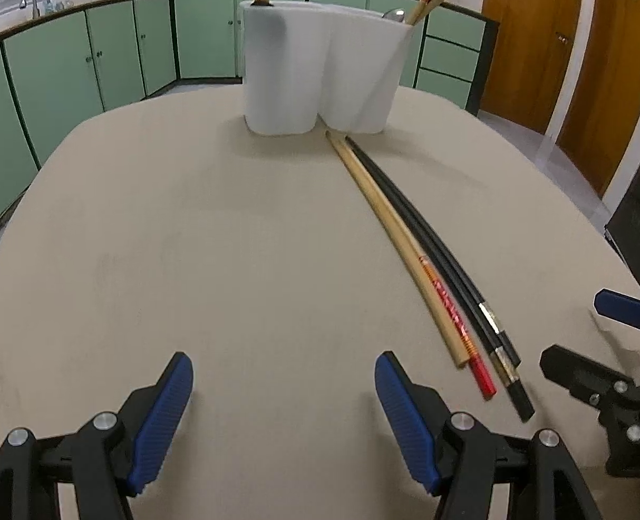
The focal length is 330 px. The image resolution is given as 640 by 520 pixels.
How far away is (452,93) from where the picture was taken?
1.832 m

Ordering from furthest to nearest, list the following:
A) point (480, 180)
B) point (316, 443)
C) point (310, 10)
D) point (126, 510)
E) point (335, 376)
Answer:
point (480, 180) > point (310, 10) > point (335, 376) > point (316, 443) > point (126, 510)

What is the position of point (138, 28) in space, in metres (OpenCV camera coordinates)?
(-1.030, -1.435, 1.353)

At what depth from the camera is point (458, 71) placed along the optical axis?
170.8cm

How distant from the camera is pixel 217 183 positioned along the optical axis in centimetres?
22.3

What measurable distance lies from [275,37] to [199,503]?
28.9cm

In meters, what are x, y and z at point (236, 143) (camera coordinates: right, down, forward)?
(-0.071, -0.104, 0.267)

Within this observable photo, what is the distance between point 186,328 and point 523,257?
22.5 centimetres

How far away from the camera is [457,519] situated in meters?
0.044

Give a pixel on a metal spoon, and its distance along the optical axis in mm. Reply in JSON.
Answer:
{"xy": [394, 13], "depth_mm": 253}

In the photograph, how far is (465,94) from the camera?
1.811 m

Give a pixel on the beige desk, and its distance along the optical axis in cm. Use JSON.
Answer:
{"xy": [176, 275], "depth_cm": 16.3}

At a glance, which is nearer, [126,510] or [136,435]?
[126,510]

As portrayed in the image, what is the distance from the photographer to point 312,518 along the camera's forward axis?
9.1cm

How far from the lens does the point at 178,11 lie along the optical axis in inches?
62.92

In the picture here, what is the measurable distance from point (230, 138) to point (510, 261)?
250 millimetres

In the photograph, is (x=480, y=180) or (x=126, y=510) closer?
(x=126, y=510)

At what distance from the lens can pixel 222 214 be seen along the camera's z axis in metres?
0.200

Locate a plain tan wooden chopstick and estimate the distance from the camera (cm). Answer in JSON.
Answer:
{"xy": [388, 217], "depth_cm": 20.8}

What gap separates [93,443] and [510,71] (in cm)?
306.4

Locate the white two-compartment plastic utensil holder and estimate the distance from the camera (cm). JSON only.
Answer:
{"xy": [319, 74], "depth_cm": 24.7}
